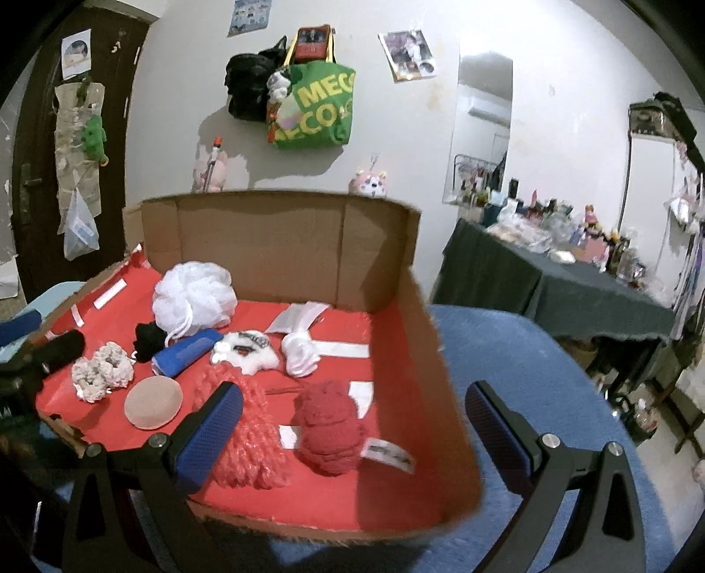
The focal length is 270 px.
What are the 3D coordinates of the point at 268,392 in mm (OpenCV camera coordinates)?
(-69, 69, 203)

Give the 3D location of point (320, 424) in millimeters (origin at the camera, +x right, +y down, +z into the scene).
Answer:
(-20, 72, 152)

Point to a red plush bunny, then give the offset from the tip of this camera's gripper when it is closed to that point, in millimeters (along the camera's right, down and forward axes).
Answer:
(328, 425), offset (-16, 36, 23)

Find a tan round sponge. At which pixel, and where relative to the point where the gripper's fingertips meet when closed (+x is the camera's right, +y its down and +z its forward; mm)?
(153,403), offset (-154, 38, 25)

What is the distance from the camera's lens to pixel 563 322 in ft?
2.010

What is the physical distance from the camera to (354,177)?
3.510ft

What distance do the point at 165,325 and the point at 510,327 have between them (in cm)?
42.6

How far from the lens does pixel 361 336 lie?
0.287 m

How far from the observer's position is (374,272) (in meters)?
0.302

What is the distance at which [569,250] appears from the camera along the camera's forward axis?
2.719 ft

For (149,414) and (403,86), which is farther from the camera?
(403,86)

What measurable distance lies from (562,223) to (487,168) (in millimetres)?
424

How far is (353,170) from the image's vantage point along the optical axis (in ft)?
3.464

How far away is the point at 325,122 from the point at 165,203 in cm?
80.8

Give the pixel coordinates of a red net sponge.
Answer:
[251, 436]

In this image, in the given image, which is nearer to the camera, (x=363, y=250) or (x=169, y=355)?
(x=169, y=355)

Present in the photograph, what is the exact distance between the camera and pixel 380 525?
11.6 centimetres

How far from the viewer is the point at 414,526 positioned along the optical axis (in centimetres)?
11.0

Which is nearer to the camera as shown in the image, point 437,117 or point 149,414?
point 149,414

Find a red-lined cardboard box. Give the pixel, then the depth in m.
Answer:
(423,335), 0.192 m

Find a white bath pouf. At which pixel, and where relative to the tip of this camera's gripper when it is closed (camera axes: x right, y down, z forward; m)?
(194, 295), offset (-0.155, -0.047, 0.099)

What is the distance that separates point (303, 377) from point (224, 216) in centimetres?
20.1

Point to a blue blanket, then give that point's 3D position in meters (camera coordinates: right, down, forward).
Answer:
(506, 352), at (0.185, 0.056, 0.285)
